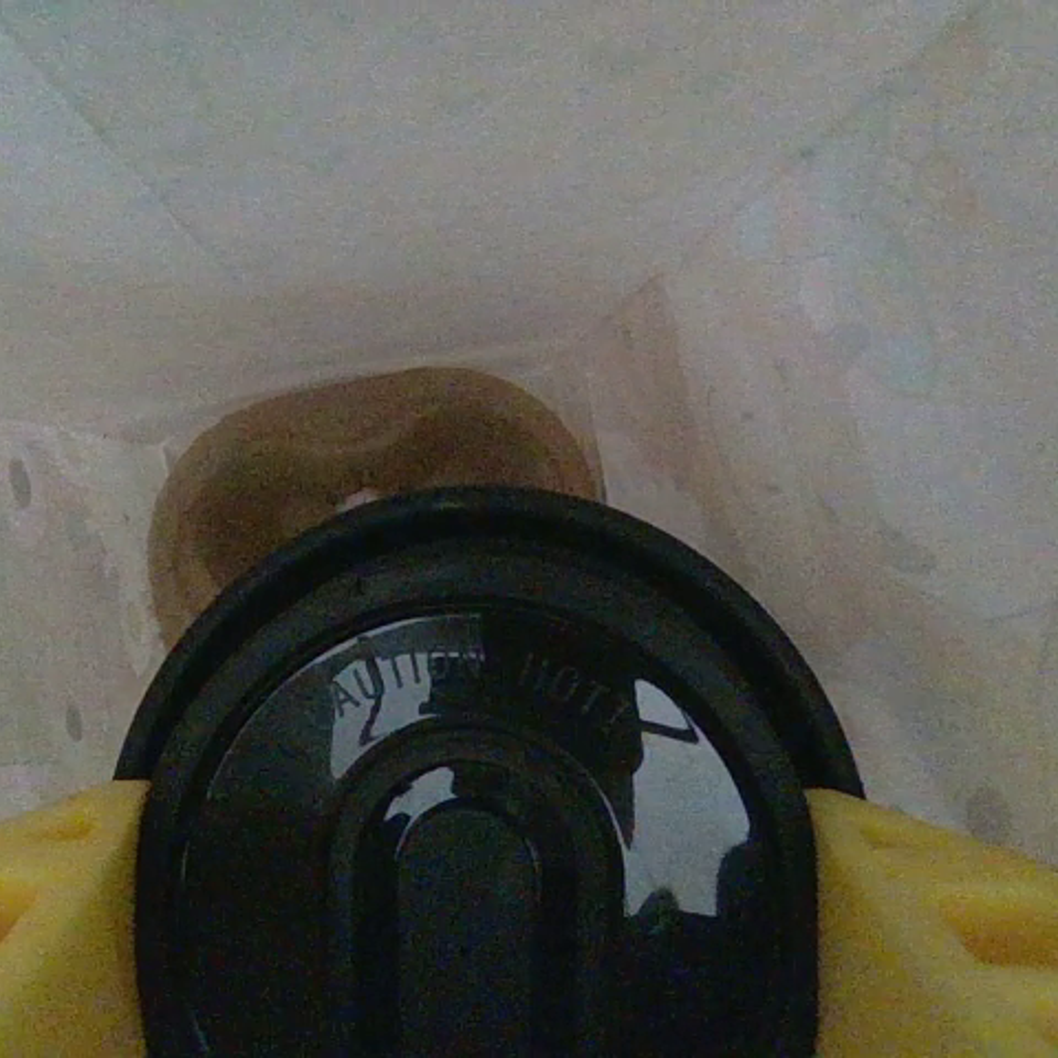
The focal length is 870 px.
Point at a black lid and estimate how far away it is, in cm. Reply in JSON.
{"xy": [483, 754], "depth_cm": 8.3}
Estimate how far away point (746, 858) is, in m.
0.081
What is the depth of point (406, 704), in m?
0.084
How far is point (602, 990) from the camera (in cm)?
8.0
